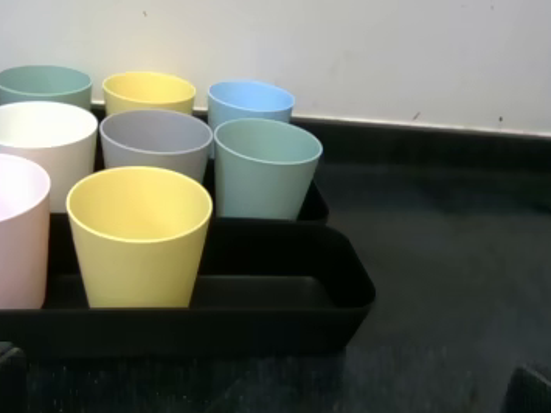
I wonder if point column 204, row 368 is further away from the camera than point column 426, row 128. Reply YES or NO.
NO
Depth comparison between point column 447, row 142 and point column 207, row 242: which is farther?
My answer is point column 447, row 142.
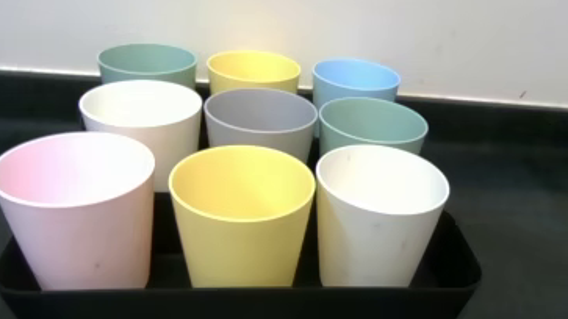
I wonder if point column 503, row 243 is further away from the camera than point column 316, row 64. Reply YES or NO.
NO
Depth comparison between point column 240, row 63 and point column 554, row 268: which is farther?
My answer is point column 240, row 63.
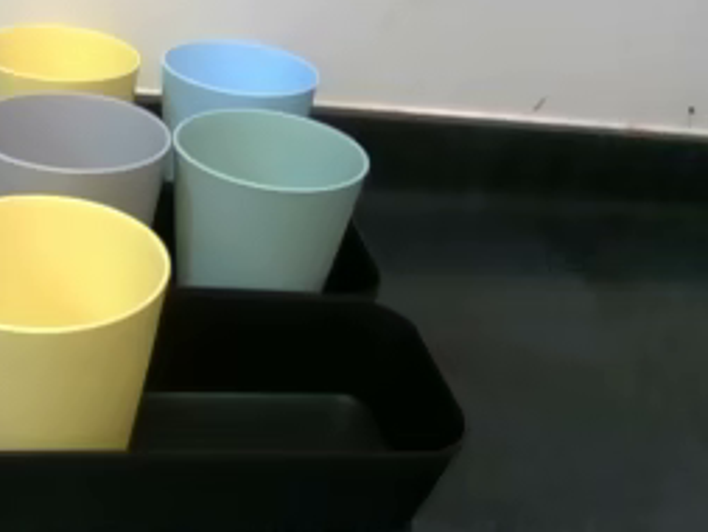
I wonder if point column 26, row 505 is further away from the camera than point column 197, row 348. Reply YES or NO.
NO
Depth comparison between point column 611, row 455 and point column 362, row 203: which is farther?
My answer is point column 362, row 203.
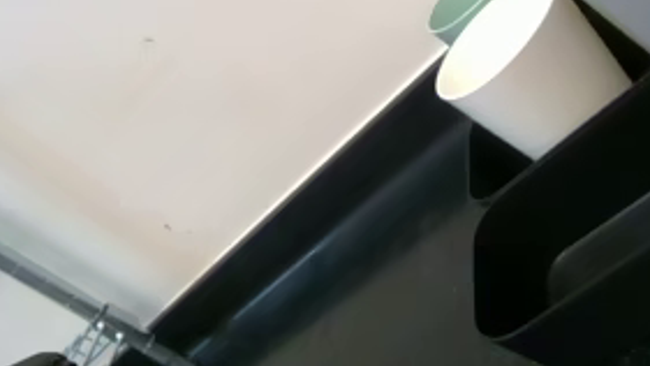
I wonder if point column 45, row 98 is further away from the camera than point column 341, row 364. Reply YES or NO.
YES
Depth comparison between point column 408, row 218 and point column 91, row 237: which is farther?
My answer is point column 91, row 237.
